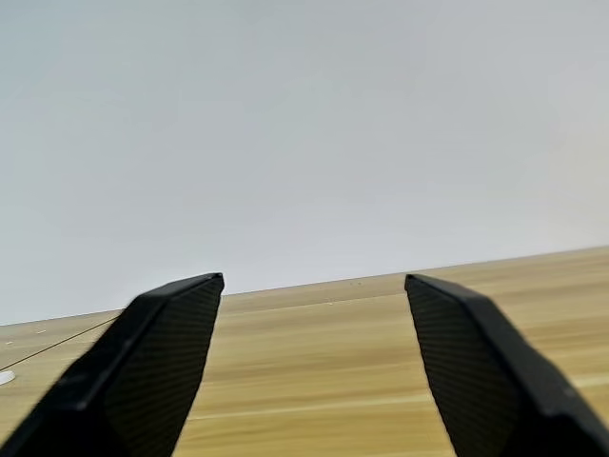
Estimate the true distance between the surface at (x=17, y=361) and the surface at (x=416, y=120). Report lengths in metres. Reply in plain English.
Roughly 0.797 m.
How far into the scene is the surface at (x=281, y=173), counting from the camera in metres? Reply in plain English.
That's 0.554 m.
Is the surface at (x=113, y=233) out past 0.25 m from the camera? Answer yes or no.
yes
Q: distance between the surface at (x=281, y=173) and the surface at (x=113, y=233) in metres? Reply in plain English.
Roughly 0.380 m in a straight line.
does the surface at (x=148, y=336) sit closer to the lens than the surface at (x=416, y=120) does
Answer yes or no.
yes
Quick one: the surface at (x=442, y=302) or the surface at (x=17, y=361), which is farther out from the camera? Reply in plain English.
That's the surface at (x=17, y=361).
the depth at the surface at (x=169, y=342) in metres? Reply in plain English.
Close to 0.068 m.
